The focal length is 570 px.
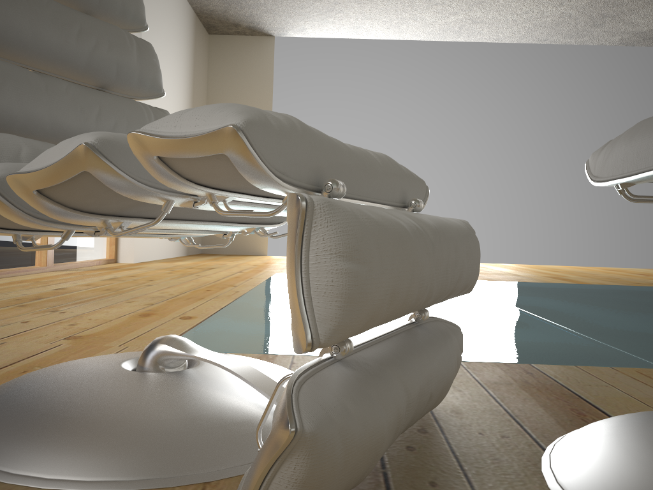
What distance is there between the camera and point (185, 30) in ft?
17.6

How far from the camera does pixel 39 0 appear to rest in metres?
0.94

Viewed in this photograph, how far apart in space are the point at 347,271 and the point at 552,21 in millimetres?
6008

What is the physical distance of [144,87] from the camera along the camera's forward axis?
116cm

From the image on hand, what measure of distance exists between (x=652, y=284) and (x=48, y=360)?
3.80m

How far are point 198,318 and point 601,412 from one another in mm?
1163

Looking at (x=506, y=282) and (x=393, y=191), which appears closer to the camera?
(x=393, y=191)

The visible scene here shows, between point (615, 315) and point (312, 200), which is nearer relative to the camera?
point (312, 200)

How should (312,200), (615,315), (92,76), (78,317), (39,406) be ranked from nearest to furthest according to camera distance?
1. (312,200)
2. (39,406)
3. (92,76)
4. (78,317)
5. (615,315)

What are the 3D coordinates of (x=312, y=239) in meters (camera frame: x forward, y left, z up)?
(0.43, 0.01, -0.01)

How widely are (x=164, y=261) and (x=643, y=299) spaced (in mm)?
3407

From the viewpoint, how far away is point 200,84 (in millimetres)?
6021

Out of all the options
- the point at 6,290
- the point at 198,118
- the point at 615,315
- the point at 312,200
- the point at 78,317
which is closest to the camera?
the point at 312,200

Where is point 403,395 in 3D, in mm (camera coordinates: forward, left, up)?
(621, -84, -184)

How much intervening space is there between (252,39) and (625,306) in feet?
16.6

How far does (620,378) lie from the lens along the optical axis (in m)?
1.13

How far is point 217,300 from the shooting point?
2.15m

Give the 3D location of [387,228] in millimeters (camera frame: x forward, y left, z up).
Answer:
(503, -54, 0)

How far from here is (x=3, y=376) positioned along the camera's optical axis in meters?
0.99

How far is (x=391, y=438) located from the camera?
1.90 ft

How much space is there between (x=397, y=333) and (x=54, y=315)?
1.30 m

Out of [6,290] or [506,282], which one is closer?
[6,290]

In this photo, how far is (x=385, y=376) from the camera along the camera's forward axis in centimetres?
60
